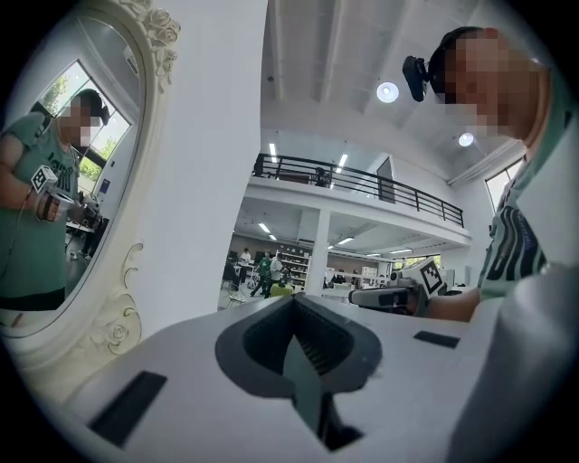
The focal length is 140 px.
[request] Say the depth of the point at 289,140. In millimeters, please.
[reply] 4266 millimeters
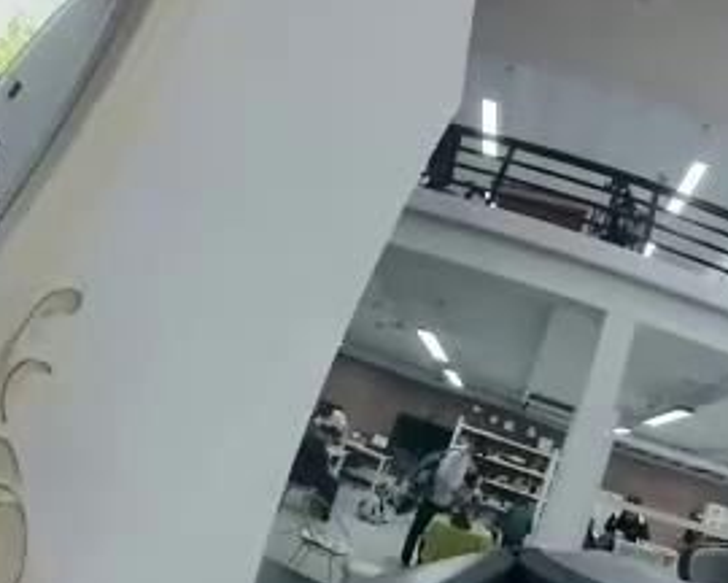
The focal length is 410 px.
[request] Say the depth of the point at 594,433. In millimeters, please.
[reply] 2087 millimeters
